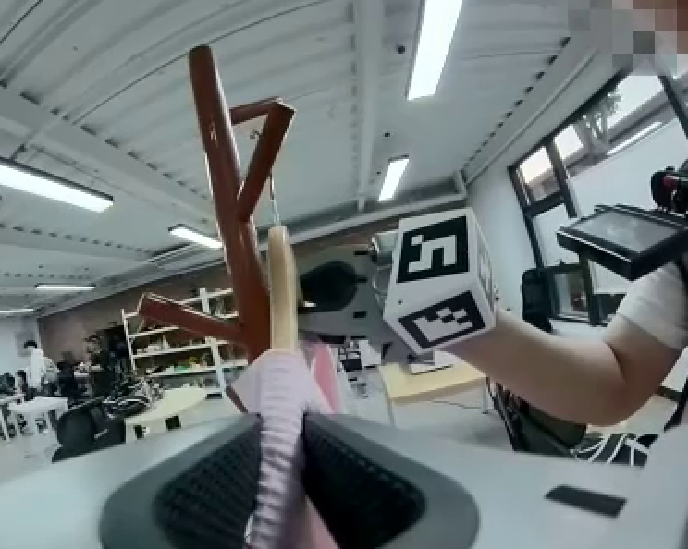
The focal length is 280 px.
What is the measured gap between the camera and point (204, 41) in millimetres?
1220

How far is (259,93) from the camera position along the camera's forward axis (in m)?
1.872

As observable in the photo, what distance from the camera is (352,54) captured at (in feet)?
5.772

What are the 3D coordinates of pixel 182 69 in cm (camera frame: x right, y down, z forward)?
(-94.9, -132.3, 134.9)

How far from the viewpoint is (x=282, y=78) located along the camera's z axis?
70.67 inches

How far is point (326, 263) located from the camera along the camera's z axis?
272 mm

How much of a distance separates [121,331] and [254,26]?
492.4 centimetres

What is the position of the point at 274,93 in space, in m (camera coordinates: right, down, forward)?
(-0.485, -1.419, 1.923)

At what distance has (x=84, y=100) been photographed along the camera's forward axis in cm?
116.4

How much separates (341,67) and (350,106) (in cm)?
52.6

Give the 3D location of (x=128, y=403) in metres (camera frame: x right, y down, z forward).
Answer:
(-2.364, 1.478, 2.369)

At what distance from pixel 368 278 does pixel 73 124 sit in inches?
96.70

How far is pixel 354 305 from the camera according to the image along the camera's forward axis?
0.818 ft

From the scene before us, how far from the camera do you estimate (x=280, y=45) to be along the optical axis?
148.5 cm

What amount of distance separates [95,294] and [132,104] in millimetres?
4241

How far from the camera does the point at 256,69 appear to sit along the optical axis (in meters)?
1.618

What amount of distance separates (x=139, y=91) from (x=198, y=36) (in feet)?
1.911
